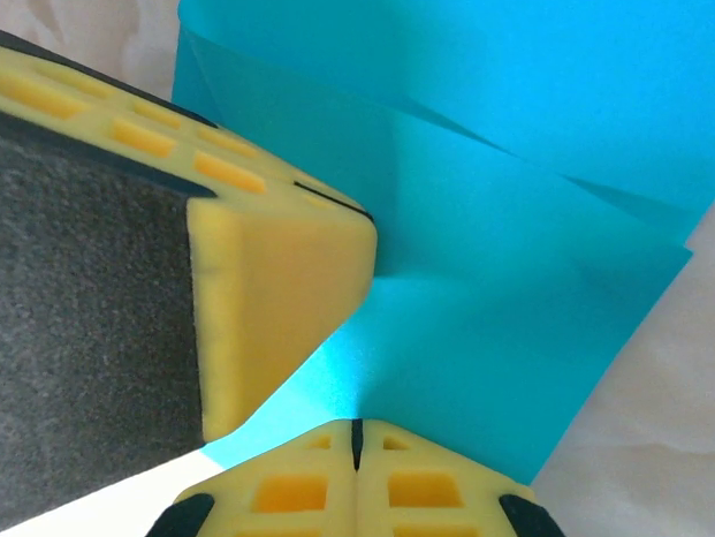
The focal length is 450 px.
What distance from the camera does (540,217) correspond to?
7.1cm

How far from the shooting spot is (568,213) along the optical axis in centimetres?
6.9

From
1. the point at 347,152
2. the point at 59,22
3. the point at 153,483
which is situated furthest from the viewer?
the point at 153,483

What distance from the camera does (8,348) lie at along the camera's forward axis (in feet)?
0.156

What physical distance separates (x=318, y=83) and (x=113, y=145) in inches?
1.69

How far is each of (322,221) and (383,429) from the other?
0.140ft

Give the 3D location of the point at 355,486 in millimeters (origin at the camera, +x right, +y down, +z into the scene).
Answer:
(0, 32, 65)

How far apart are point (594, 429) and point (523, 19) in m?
0.067

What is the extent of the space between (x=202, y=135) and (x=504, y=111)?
5.1 centimetres

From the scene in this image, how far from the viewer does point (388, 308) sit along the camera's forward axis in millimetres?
87

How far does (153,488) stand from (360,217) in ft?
0.416

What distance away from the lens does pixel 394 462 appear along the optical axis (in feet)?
0.237

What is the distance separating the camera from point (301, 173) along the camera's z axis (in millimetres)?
86

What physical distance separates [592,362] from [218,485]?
61 millimetres

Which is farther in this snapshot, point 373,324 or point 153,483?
point 153,483

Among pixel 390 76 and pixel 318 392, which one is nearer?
pixel 390 76

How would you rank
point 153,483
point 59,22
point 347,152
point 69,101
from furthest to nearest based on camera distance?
point 153,483 → point 59,22 → point 347,152 → point 69,101

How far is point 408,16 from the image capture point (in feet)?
0.238

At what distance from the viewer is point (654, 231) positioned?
0.211 feet

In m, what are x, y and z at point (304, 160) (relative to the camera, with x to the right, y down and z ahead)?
(-0.010, -0.021, 0.087)

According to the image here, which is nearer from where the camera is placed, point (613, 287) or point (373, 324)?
point (613, 287)

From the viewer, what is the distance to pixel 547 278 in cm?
7.2

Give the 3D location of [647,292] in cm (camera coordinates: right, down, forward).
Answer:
(4.3, 0.3, 6.7)
